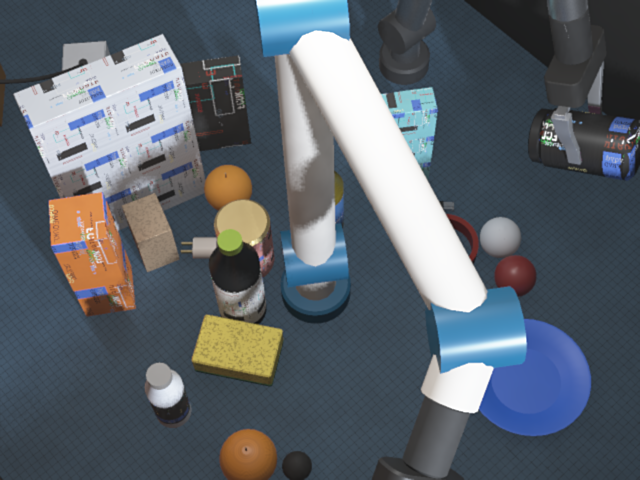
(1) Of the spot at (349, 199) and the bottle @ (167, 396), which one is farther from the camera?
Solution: spot at (349, 199)
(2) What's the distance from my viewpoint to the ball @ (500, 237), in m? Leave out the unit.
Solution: 1.46
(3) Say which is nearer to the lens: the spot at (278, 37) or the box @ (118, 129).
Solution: spot at (278, 37)
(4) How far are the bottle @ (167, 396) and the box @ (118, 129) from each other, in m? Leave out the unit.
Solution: 0.34
